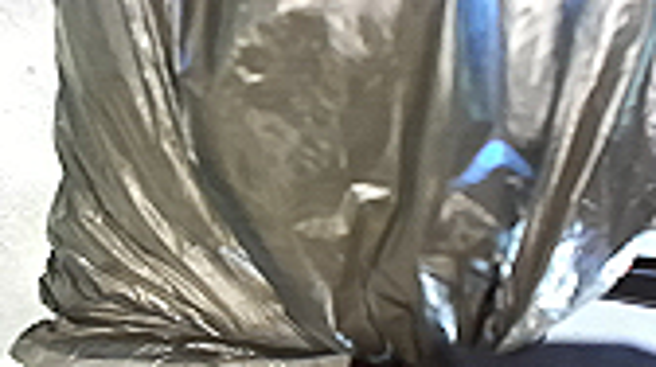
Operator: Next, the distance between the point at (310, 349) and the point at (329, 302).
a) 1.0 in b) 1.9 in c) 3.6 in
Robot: a
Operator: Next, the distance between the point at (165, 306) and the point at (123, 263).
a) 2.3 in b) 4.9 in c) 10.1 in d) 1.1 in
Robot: d
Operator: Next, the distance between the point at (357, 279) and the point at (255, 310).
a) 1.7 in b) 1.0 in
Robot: a
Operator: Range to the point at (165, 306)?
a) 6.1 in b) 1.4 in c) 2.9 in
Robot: a
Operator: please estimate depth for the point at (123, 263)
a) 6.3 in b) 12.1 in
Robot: a
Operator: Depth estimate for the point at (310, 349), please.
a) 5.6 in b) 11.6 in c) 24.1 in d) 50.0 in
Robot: a
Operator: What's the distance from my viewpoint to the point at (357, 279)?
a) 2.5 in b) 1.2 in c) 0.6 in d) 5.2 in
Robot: d
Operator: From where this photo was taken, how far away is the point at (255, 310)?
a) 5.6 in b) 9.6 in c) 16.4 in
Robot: a
